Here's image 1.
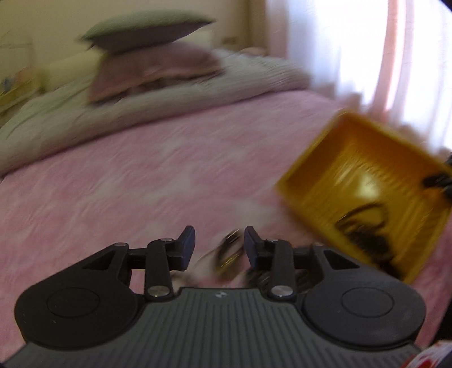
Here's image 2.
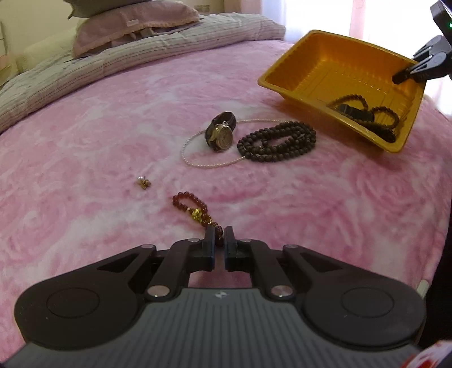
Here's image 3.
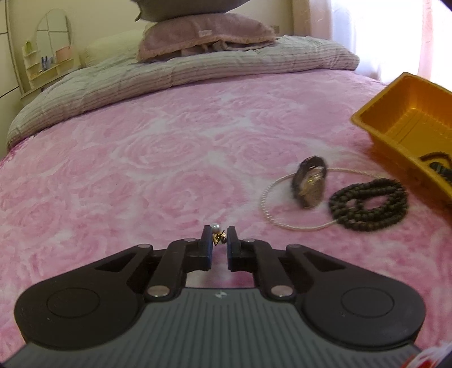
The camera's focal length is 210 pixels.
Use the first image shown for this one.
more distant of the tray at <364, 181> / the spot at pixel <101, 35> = spot at pixel <101, 35>
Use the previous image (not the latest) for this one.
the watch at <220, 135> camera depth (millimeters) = 252
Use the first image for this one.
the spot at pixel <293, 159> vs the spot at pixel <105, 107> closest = spot at pixel <293, 159>
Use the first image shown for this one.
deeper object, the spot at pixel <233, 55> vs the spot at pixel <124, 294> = spot at pixel <233, 55>
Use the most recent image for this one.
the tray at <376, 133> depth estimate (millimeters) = 232
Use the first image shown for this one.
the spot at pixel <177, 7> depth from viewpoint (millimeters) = 1366
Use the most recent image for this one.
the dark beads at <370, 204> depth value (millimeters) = 186
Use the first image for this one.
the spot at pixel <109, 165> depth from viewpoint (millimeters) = 450
